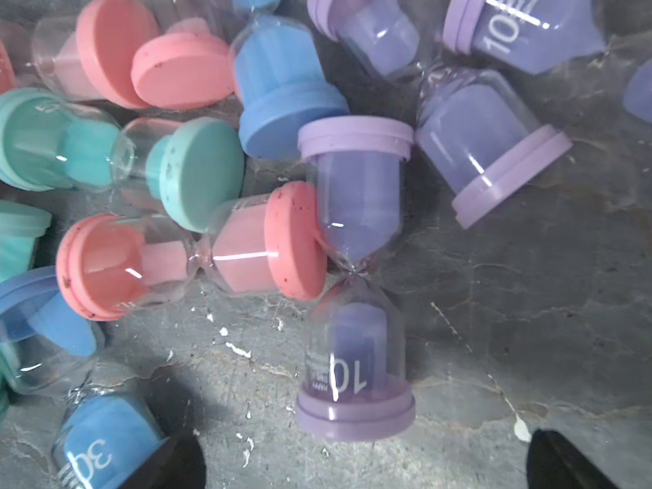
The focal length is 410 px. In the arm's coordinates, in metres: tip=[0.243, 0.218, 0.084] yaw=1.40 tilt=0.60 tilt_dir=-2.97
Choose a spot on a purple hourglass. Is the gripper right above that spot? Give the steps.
Purple hourglass: at (353, 350)
Going straight down, the gripper lands at: (397, 393)
Error right in the image ≈ -0.015 m
Error up in the image ≈ 0.014 m
Image right, in the arm's axes = (cos(yaw), sin(yaw)) = (cos(1.40), sin(1.40)) = (0.170, 0.985)
Image up, in the arm's axes = (-sin(yaw), cos(yaw)) = (-0.985, 0.170)
Move = error right * image right + error up * image up = -0.015 * (0.170, 0.985) + 0.014 * (-0.985, 0.170) = (-0.016, -0.012) m
Target = tip + move = (0.243, 0.218) + (-0.016, -0.012) = (0.227, 0.206) m
Distance to move = sqrt((-0.016)^2 + (-0.012)^2) = 0.02000 m
Lined up (within 0.02 m)? 0.02000 >= 0.02, so no
